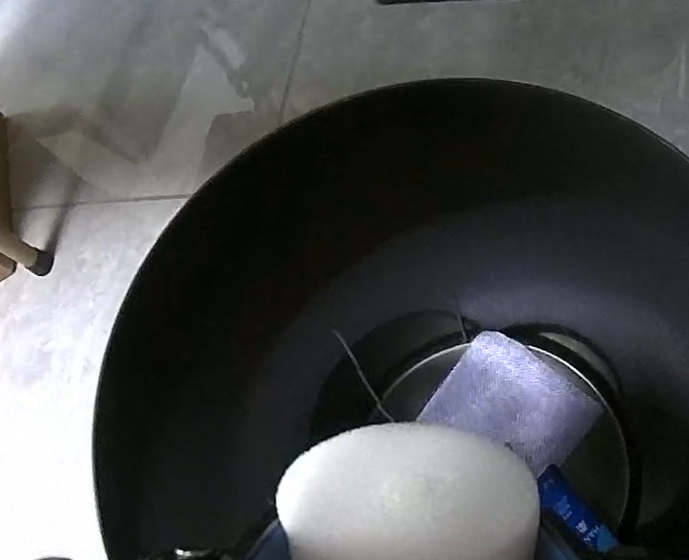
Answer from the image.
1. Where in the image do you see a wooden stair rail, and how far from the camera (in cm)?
No wooden stair rail in view, so I can't say.
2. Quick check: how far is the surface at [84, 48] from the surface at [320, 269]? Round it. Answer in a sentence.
Measured in 3D, the distance from the surface at [84, 48] to the surface at [320, 269] is 56 centimeters.
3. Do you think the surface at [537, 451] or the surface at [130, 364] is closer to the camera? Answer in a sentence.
Between the surface at [537, 451] and the surface at [130, 364], the one that comes first in depth is the surface at [130, 364].
